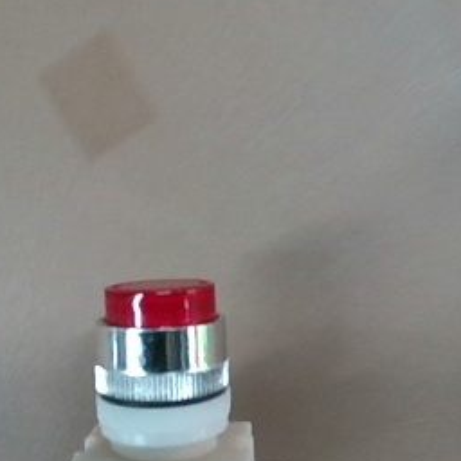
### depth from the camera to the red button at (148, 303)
approximately 14.1 centimeters

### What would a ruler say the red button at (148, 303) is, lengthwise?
approximately 2.3 centimeters

